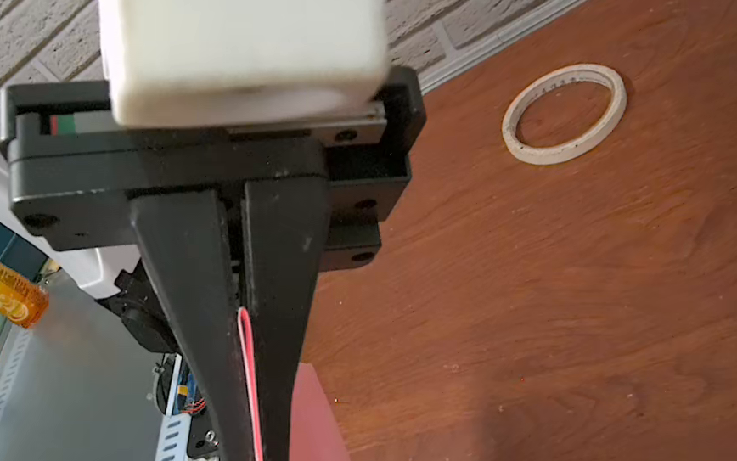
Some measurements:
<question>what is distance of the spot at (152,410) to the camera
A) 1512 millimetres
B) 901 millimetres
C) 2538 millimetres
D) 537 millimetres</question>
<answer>D)</answer>
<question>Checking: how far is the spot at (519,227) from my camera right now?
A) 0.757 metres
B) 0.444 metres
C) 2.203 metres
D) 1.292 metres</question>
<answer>B)</answer>
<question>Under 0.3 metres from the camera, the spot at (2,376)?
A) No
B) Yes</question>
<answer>A)</answer>
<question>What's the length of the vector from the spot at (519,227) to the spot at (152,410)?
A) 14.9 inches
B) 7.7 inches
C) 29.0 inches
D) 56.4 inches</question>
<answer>A)</answer>
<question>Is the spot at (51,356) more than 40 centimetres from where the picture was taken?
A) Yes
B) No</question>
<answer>A)</answer>
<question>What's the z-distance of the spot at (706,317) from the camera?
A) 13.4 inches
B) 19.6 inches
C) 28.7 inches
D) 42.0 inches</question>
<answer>A)</answer>
